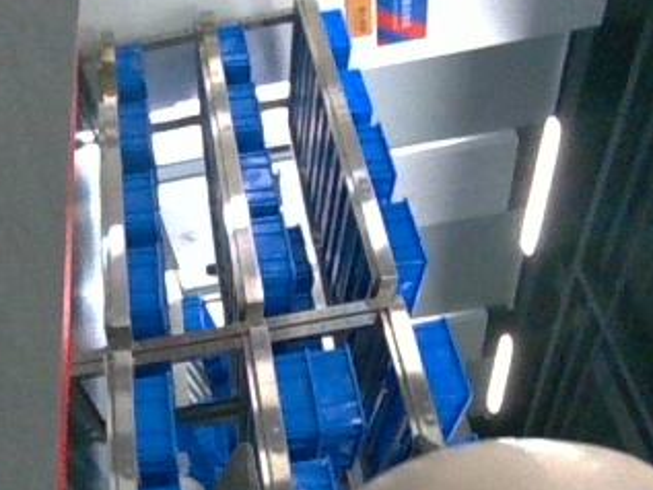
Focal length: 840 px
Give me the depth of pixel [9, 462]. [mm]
I'd say 586 millimeters.
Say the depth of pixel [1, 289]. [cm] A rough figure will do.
It's roughly 63 centimeters from the lens.
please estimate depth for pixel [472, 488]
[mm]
About 81 millimeters from the camera.
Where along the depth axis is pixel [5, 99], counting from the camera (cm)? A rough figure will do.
Approximately 73 centimeters.
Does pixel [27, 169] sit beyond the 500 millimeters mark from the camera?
yes
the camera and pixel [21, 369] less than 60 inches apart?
yes
